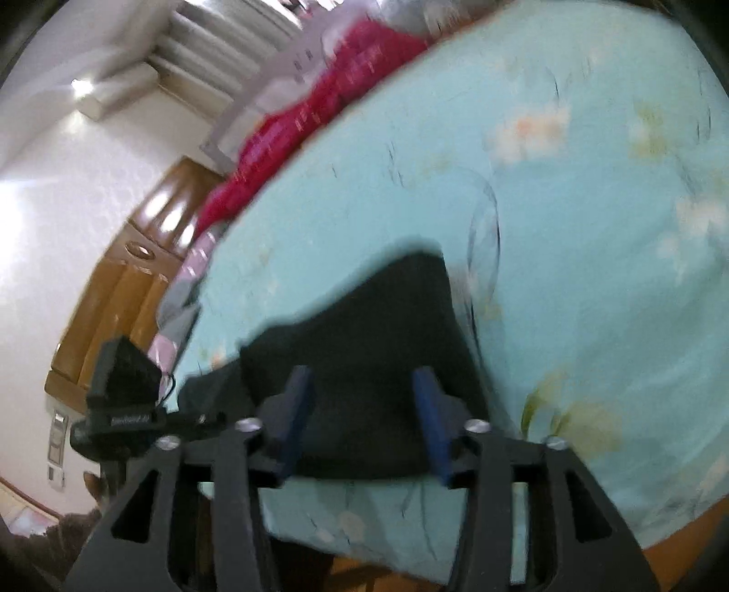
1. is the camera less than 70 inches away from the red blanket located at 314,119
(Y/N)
Y
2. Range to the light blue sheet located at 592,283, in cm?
About 10.8 centimeters
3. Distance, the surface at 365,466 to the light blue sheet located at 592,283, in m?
About 0.169 meters
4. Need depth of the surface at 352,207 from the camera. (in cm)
About 34.6 centimeters
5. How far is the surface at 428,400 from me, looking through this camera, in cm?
About 9.4 centimeters
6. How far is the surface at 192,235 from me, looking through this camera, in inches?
About 54.3 inches
